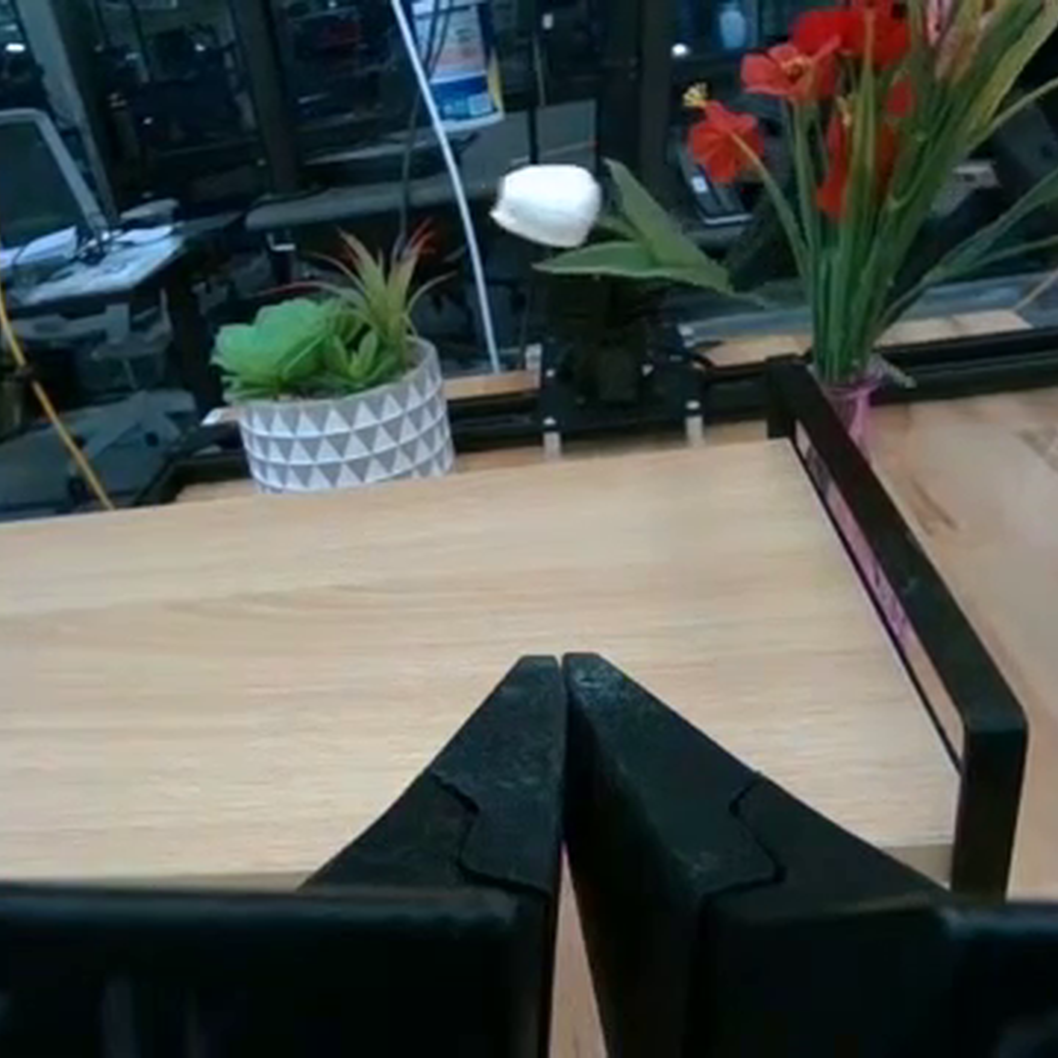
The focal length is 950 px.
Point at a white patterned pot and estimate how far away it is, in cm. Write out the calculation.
Location: (365, 439)
Endpoints: (244, 437), (444, 404)
Apparent size = sqrt((444 - 244)**2 + (437 - 404)**2) = 203 px
Physical size ~ 12.4 cm
Depth = focal length * physical size / apparent size = 950 * 12.4 / 203 = 58.0 cm
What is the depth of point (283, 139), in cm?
107.7
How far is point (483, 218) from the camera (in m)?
1.02
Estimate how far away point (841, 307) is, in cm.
47.6
